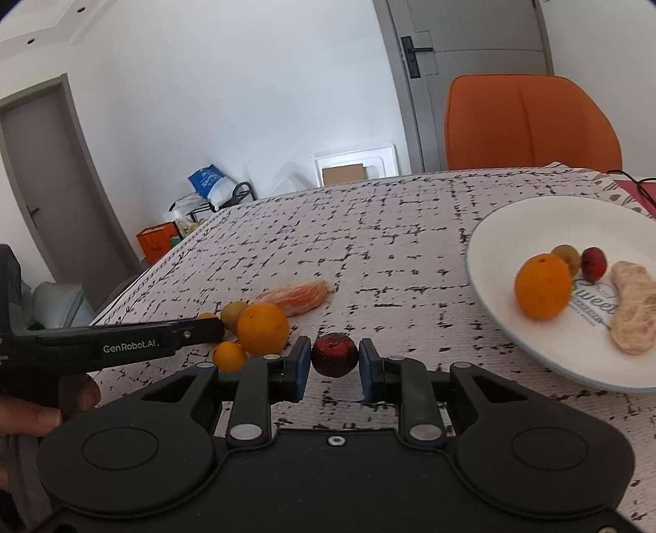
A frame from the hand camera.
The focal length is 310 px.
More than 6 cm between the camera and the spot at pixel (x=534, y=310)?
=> Yes.
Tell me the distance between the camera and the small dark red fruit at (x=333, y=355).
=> Around 12.5 cm.
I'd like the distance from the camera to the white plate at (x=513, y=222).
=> Around 21.7 cm.
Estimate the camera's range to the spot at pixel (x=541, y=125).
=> Around 54.5 cm.
